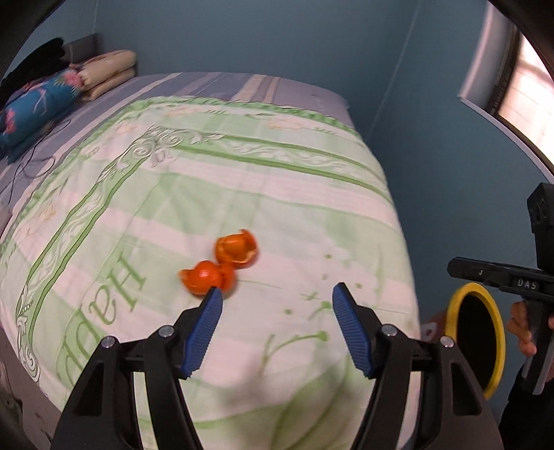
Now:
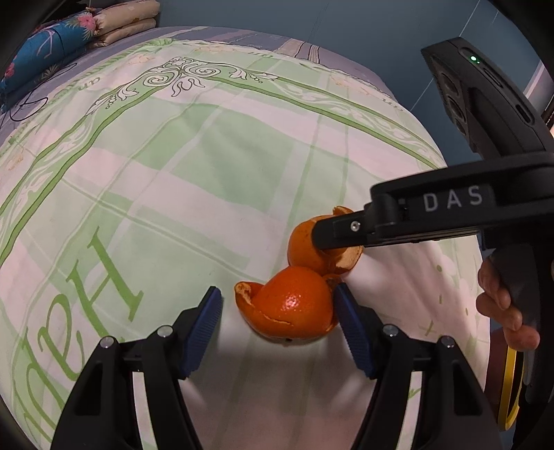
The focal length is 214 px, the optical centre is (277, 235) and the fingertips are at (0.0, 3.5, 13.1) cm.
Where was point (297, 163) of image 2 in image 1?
[224, 204]
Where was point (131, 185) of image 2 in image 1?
[136, 229]
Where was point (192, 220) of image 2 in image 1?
[167, 244]
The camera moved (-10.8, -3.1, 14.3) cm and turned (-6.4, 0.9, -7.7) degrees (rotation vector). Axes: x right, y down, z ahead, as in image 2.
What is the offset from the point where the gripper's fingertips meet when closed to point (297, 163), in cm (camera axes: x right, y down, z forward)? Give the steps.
Match in image 1: (224, 204)
Lens distortion: small
With the camera's turn undone = (224, 204) rotated by (6.4, -0.9, 7.7) degrees = (225, 172)
Shift in x = 225 - 297 = -72 px
Pixels from centre = 225 - 277 = -52 px
Depth = (focal length * move right - pixels from centre * move ahead) / shift = (214 * (-10.8) - (-52) * 14.3) / (-72) = (-2311.2 - (-743.6)) / (-72) = -1567.6 / (-72) = 21.8 cm
Right of the camera: about 2.1 cm
Down from the camera: about -7.6 cm
From the fingertips = (right, down, depth) - fingertips = (2.1, -7.6, 21.8) - (0.0, 3.5, 13.1) = (2.1, -11.1, 8.7) cm
Between the fingers? no
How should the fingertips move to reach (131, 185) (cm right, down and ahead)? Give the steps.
Match in image 1: (136, 229)
Lens distortion: too large to triangulate
Depth: about 15.2 cm
Right of the camera: about -12.8 cm
Down from the camera: about -4.4 cm
From the fingertips = (right, down, depth) - fingertips = (-12.8, -4.4, 15.2) - (0.0, 3.5, 13.1) = (-12.8, -7.9, 2.1) cm
Between the fingers? no
